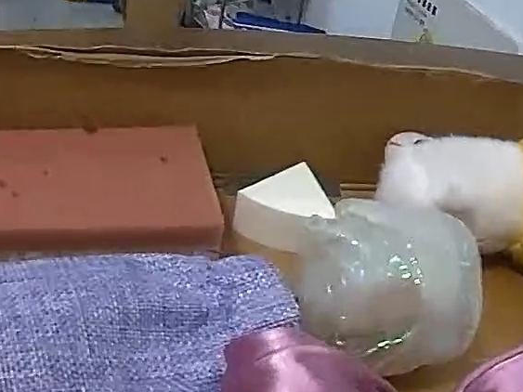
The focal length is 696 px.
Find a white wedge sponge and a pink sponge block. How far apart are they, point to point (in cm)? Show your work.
White wedge sponge: pixel (282, 204), depth ≈ 28.5 cm
Pink sponge block: pixel (88, 191), depth ≈ 25.0 cm
Offset across the image ≈ 7.2 cm
Depth offset = 28.5 − 25.0 = 3.5 cm
Distance = √(offset across the image² + depth offset²) = √(7.2² + 3.5²) = 8.0 cm
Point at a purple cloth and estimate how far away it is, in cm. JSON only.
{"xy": [73, 344], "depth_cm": 18.6}
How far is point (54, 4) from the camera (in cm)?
235.5
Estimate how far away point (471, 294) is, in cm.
23.0
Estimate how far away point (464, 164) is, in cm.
28.5
